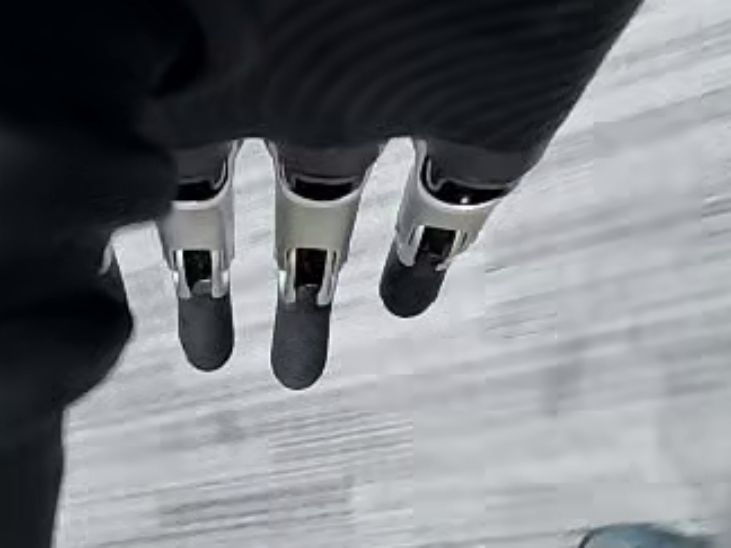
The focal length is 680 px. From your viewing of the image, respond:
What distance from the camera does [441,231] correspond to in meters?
0.145

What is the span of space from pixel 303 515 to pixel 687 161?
422 millimetres

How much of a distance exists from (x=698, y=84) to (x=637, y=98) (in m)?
0.042

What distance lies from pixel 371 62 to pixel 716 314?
554 mm

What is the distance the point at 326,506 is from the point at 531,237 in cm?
29.0

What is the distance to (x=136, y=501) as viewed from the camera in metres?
0.652

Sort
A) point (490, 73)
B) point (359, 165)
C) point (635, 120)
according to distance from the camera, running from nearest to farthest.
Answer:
point (490, 73), point (359, 165), point (635, 120)

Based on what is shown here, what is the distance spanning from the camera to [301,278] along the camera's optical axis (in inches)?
6.06

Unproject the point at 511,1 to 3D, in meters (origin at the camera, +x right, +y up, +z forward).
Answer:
(0.012, 0.023, 0.067)

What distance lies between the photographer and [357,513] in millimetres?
585

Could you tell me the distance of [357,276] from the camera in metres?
0.648

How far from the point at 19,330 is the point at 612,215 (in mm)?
598

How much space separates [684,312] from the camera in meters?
0.565

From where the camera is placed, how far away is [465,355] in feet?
1.967

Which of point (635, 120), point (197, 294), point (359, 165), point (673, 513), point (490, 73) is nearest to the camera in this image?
point (490, 73)

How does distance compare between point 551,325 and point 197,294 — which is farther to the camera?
point 551,325

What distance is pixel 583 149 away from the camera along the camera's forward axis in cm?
62.5

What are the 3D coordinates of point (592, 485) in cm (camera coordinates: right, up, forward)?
(17.4, -16.5, 54.3)

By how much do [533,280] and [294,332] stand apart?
45.9 cm

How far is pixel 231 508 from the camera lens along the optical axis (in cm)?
62.0

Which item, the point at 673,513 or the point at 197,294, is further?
the point at 673,513

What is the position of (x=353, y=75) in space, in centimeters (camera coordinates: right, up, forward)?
(-0.2, 1.9, 7.1)

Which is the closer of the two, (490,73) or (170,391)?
(490,73)
